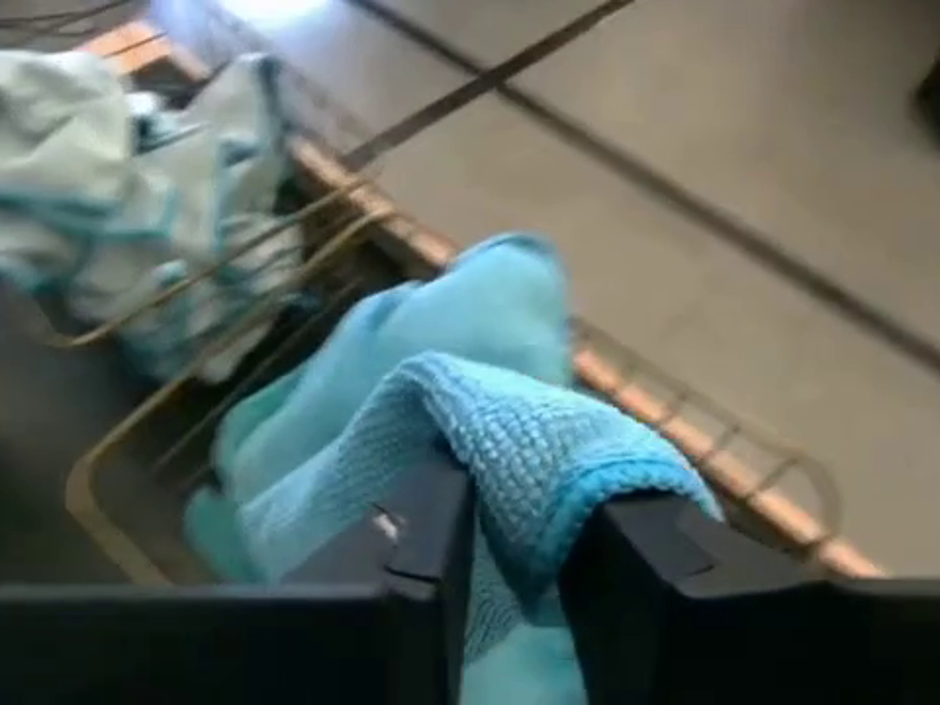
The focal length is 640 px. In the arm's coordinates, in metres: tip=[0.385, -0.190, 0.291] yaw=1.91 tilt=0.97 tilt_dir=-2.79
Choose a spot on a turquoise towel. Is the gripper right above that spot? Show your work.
Turquoise towel: at (504, 441)
Where the gripper would land: (523, 460)
Error right in the picture ≈ -0.003 m
Error up in the picture ≈ -0.006 m (as if seen from straight overhead; perspective puts the point's pixel above the landing spot)
Picture right, in the arm's axes = (cos(yaw), sin(yaw)) = (cos(1.91), sin(1.91)) = (-0.333, 0.943)
Picture up, in the arm's axes = (-sin(yaw), cos(yaw)) = (-0.943, -0.333)
Move = error right · picture right + error up · picture up = -0.003 · (-0.333, 0.943) + (-0.006) · (-0.943, -0.333) = (0.007, -0.001) m
Goal = tip + move = (0.385, -0.190) + (0.007, -0.001) = (0.392, -0.191) m
Length of the move = √(0.007² + (-0.001)²) = 0.007 m
Lined up (within 0.02 m)? 0.007 < 0.02, so yes
